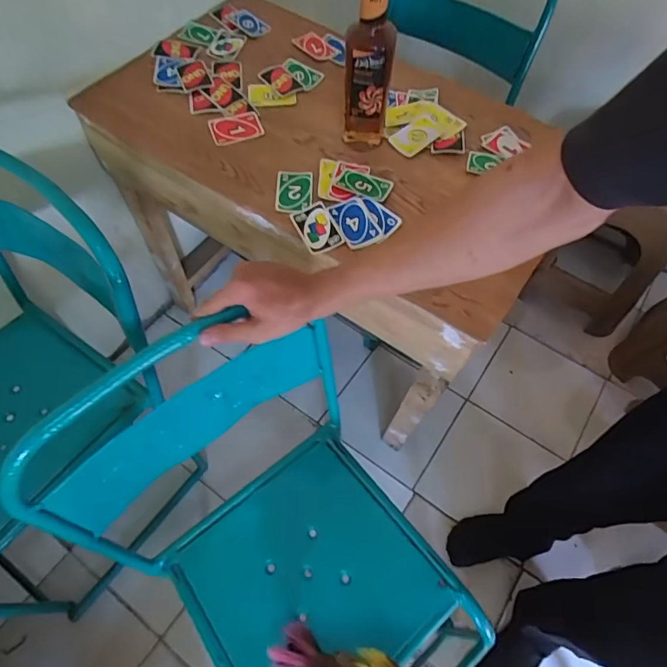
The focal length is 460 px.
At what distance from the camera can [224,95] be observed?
2.587ft

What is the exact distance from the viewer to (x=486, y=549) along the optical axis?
3.516 feet

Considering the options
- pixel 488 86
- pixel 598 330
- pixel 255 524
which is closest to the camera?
pixel 255 524

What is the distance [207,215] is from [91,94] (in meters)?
0.288

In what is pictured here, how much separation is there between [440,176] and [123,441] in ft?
1.964

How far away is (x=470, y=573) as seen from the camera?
3.408 feet

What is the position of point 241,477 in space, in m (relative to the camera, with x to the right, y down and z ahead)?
(-0.233, 0.364, 1.159)

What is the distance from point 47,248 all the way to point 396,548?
0.718m

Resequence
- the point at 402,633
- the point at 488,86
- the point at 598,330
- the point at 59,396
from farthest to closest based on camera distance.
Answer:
the point at 598,330, the point at 488,86, the point at 59,396, the point at 402,633

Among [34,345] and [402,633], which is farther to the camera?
[34,345]

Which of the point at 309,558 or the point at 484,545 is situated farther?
the point at 484,545

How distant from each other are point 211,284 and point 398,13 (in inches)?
32.88

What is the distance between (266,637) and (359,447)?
1.903ft

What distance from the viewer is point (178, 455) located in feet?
1.955

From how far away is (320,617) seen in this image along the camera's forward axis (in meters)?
0.663

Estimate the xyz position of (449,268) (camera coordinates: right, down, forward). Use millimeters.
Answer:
(102, -58, 402)

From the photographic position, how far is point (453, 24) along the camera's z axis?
1023mm

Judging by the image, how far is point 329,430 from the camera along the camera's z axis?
79.5cm

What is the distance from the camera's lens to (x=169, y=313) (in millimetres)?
1327

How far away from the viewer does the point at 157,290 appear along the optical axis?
49.86 inches

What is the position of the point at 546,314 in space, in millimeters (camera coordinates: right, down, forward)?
(596, -53, 1278)

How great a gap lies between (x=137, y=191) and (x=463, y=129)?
60.5 centimetres

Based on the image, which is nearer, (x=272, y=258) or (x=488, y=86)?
(x=272, y=258)
